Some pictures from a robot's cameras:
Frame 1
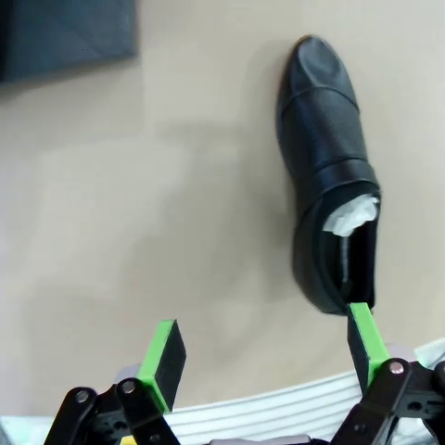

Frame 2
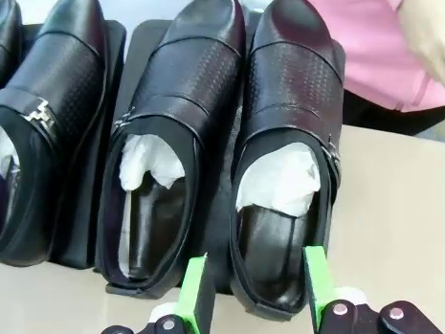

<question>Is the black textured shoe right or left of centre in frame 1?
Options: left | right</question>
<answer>right</answer>
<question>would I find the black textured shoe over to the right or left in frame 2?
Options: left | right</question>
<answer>right</answer>
